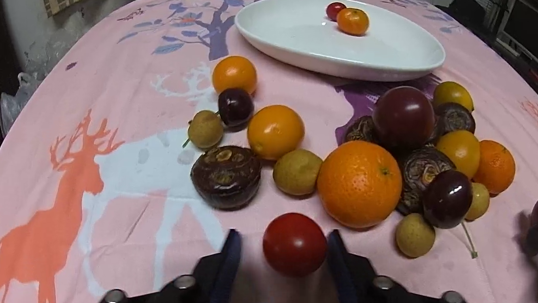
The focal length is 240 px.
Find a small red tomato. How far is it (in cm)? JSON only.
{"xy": [295, 243], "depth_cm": 10.3}
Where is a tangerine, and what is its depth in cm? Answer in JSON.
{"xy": [352, 21], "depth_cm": 25.6}
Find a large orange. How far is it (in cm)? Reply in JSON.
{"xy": [360, 183], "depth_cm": 10.8}
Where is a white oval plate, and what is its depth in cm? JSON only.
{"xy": [286, 35], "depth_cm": 26.2}
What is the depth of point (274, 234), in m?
0.107
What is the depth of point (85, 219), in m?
0.125
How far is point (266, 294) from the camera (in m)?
0.109
